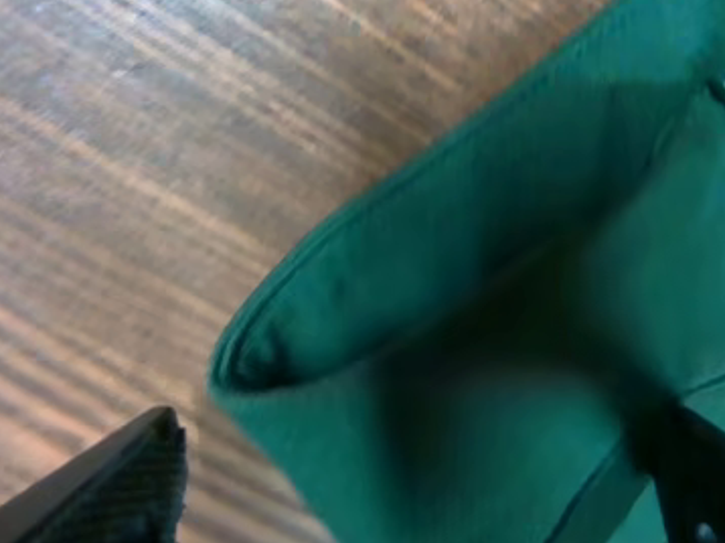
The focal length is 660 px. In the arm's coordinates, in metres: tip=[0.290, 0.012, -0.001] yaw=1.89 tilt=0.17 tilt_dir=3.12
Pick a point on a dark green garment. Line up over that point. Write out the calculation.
Dark green garment: pixel (572, 264)
Going straight down, the gripper lands at: (418, 432)
Error right in the image: about 0.022 m
Error up in the image: about 0.025 m
Image right, in the arm's axes = (cos(yaw), sin(yaw)) = (cos(1.89), sin(1.89)) = (-0.314, 0.949)
Image up, in the arm's axes = (-sin(yaw), cos(yaw)) = (-0.949, -0.314)
Move = error right * image right + error up * image up = 0.022 * (-0.314, 0.949) + 0.025 * (-0.949, -0.314) = (-0.031, 0.013) m
Goal = tip + move = (0.290, 0.012) + (-0.031, 0.013) = (0.259, 0.025) m
Length of the move = sqrt((-0.031)^2 + 0.013^2) = 0.034 m
Lined up to begin with (within 0.02 m)? 0.034 >= 0.02, so no
